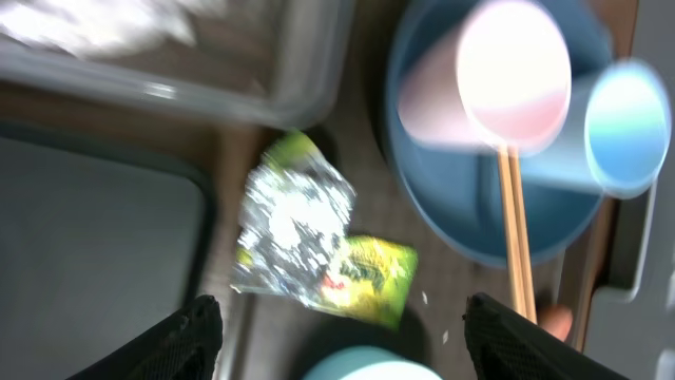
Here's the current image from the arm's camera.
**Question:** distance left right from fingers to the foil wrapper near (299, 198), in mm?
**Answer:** Close to 23 millimetres left.

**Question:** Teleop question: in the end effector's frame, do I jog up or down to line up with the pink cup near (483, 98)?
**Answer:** It's up.

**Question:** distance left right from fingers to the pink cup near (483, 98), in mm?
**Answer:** Close to 77 millimetres right.

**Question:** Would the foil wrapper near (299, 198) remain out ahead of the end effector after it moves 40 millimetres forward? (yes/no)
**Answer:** yes

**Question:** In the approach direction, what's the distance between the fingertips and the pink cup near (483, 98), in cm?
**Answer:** 11.4 centimetres in the pointing direction.

